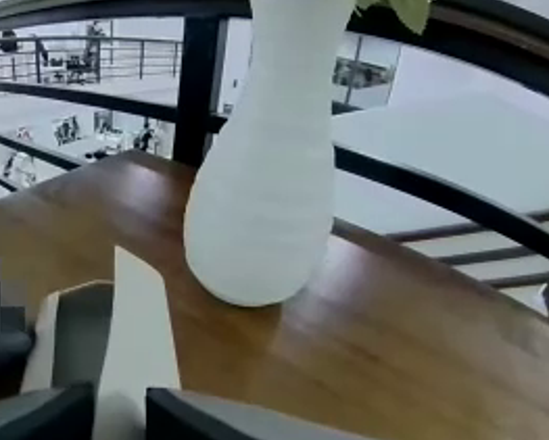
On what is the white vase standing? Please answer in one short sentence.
The white vase is standing on a brown wooden surface.
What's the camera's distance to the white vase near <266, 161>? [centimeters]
18.7 cm.
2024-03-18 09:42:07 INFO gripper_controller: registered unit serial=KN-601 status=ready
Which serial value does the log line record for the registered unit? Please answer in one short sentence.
The recorded serial value is KN-601.
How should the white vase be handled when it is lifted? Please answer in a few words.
Gently, upright, with a steady grip.
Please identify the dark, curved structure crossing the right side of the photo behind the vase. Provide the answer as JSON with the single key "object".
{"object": "railing"}
